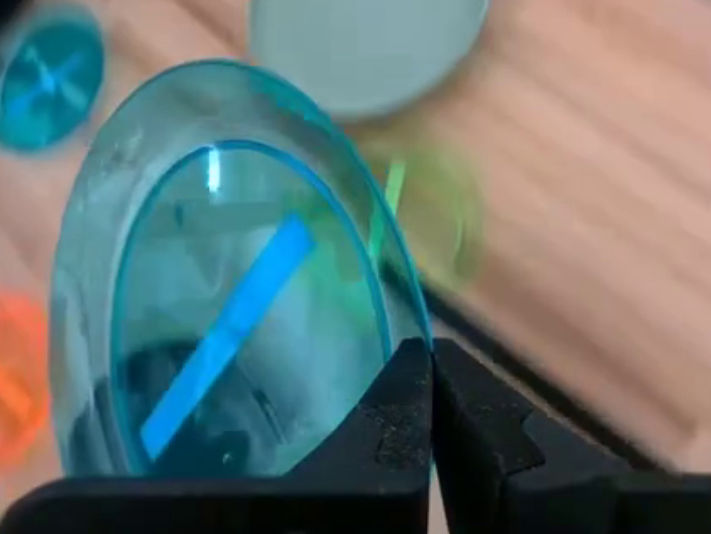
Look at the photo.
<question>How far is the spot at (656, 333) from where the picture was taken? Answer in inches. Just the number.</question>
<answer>13.2</answer>
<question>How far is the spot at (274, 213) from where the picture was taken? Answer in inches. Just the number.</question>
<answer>5.8</answer>
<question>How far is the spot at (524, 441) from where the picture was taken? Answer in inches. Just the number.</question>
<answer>2.5</answer>
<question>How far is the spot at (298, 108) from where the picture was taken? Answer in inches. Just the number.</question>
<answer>5.5</answer>
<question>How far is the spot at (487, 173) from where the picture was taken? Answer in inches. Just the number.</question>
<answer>15.4</answer>
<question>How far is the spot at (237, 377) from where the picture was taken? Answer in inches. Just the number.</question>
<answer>5.9</answer>
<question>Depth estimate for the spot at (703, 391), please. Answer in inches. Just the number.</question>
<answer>12.7</answer>
